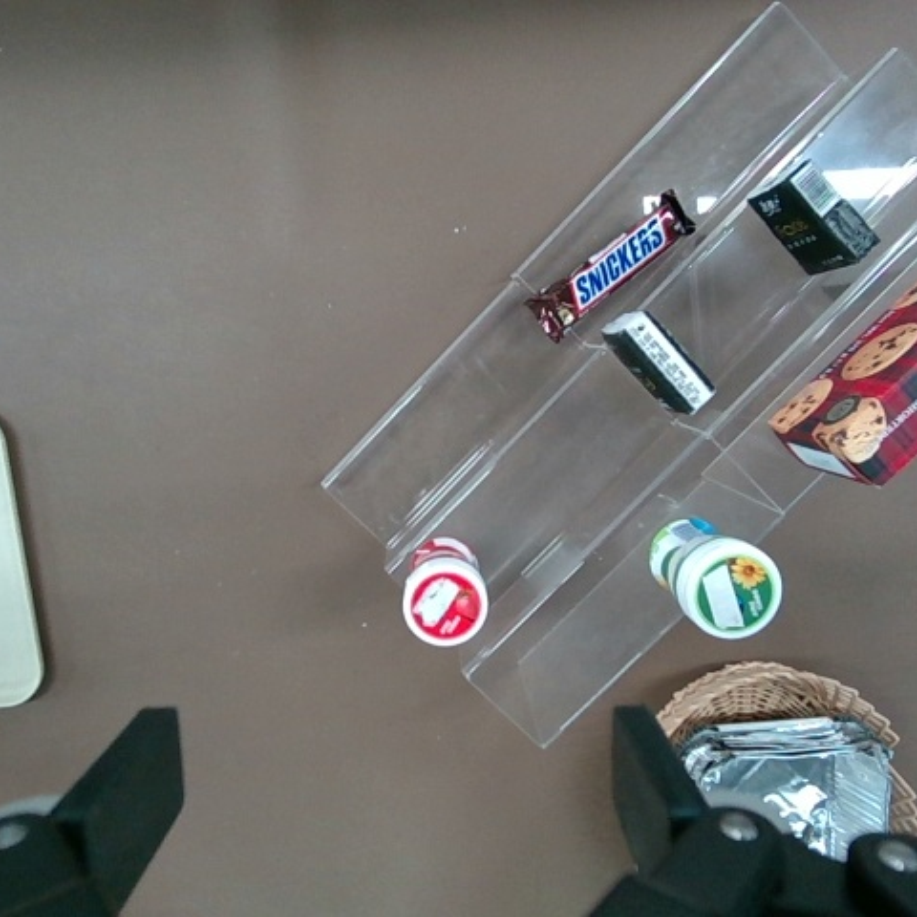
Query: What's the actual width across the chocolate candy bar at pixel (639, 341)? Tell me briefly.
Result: I'd estimate 3.4 centimeters.
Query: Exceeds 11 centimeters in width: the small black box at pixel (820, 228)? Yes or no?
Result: no
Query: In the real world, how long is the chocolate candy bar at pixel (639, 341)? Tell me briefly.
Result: I'd say 7.2 centimeters.
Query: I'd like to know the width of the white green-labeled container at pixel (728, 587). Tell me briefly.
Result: Something like 4.7 centimeters.
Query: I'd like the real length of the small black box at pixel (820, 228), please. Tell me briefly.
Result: Roughly 7.0 centimeters at its longest.
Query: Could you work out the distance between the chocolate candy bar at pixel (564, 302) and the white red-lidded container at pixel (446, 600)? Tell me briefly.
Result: Estimated: 22.5 centimeters.
